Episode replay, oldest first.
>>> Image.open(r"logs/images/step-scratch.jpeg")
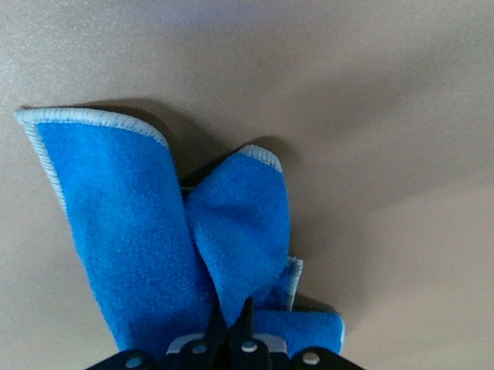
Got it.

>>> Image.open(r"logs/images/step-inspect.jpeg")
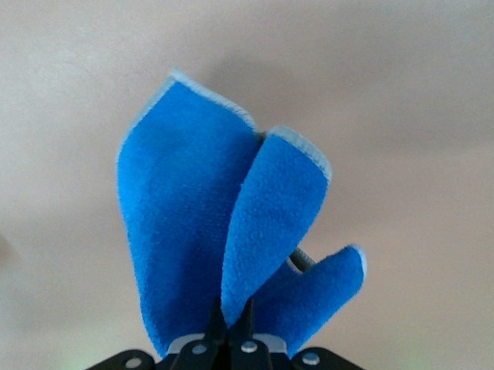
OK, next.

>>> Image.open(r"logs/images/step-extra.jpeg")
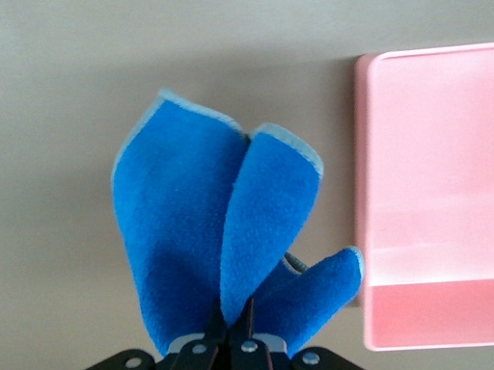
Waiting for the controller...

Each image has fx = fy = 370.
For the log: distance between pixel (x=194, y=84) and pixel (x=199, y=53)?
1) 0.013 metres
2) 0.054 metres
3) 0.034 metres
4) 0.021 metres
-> 3)
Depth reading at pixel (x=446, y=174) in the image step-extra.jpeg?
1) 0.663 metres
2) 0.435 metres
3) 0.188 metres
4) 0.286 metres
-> 2)
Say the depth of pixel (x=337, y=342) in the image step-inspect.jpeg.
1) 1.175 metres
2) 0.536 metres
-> 2)
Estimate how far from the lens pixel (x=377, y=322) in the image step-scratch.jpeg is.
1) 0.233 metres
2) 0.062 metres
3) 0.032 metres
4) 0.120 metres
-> 1)
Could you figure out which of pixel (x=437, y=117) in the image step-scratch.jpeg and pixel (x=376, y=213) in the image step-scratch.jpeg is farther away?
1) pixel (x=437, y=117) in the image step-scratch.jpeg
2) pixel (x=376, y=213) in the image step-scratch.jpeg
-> 2)
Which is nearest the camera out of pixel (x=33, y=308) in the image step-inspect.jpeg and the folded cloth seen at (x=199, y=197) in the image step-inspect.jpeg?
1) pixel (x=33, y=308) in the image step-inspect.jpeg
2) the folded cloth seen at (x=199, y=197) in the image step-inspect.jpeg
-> 2)
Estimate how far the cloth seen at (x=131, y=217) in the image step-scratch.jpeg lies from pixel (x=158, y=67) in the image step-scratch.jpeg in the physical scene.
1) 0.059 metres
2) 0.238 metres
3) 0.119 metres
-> 1)
